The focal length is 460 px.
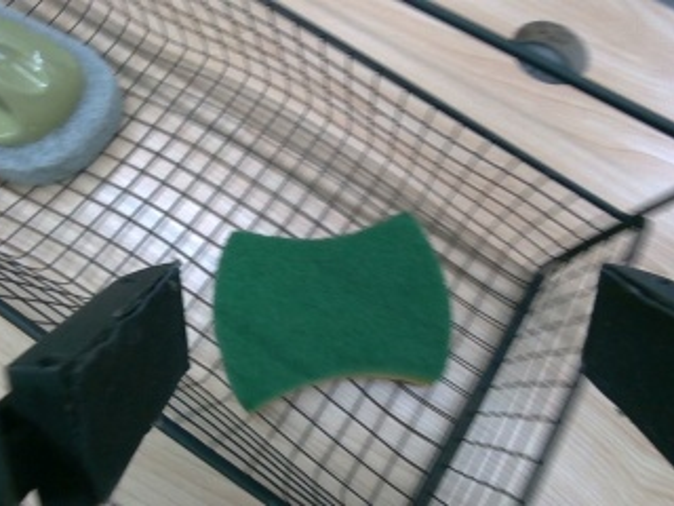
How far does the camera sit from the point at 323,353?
19.7cm

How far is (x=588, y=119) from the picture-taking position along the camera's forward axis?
0.265m

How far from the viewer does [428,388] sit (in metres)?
0.210

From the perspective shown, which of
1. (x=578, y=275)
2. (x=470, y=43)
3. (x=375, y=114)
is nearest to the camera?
(x=578, y=275)

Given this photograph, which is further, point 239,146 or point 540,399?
point 239,146

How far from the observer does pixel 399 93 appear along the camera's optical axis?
0.263 metres

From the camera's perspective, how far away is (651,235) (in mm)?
243

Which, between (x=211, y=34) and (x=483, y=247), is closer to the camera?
(x=483, y=247)

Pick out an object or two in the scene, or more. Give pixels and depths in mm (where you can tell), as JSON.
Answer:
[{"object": "black wire basket", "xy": [573, 190]}, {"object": "green scouring sponge", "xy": [333, 308], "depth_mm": 202}, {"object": "scrubber", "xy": [1, 89], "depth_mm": 205}]

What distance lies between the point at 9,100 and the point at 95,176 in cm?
4.8

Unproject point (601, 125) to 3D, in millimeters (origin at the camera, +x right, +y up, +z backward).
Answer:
(155, 75, -264)

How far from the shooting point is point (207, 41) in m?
0.265

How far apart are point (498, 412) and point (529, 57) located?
0.155 meters

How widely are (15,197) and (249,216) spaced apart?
0.116 m

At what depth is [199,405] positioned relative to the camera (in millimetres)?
204

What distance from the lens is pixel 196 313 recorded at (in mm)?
217

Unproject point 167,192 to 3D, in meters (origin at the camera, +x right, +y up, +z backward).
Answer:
(-0.087, 0.031, -0.236)

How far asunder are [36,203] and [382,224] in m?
0.172
